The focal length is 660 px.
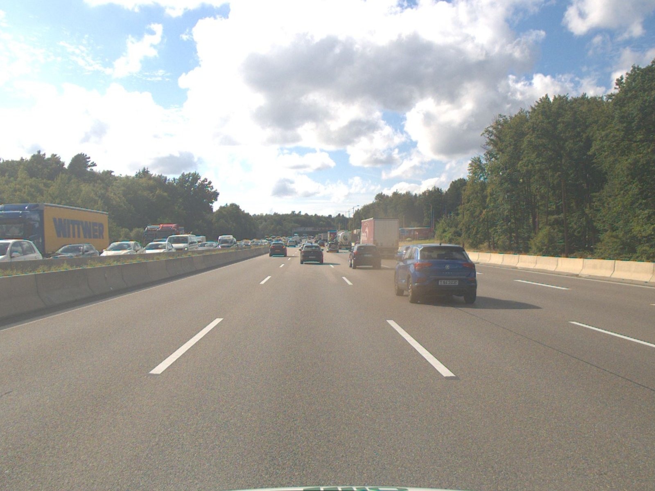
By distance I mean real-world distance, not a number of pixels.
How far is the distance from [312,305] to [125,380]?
372 inches

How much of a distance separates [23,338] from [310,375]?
218 inches

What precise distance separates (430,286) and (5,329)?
9369mm

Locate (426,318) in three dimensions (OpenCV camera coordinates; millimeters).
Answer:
(2086, 1465, 13953)

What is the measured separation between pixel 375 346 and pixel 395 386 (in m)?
2.83

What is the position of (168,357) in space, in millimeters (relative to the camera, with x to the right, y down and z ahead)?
(-2144, 1436, 8865)

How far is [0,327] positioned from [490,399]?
936 centimetres

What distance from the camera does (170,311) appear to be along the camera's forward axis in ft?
49.3

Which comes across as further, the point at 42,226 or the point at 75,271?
the point at 42,226

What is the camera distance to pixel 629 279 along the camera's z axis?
2803cm

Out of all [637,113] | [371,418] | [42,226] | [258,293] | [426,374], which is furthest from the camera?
[637,113]

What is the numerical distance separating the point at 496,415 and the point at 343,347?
4.13 metres

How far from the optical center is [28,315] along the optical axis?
14.1m

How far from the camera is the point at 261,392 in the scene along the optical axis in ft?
22.3

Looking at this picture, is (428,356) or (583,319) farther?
(583,319)

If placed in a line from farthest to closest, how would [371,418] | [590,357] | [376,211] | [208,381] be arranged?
[376,211]
[590,357]
[208,381]
[371,418]

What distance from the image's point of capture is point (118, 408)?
613cm

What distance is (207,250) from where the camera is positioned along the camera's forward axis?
4915 centimetres

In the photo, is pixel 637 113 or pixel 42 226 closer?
pixel 42 226

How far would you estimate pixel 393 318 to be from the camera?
13.9 m

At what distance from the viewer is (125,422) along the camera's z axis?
563 cm

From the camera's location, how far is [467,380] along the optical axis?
754 cm

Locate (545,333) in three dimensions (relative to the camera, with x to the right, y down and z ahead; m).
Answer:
(3.77, 1.45, 11.47)
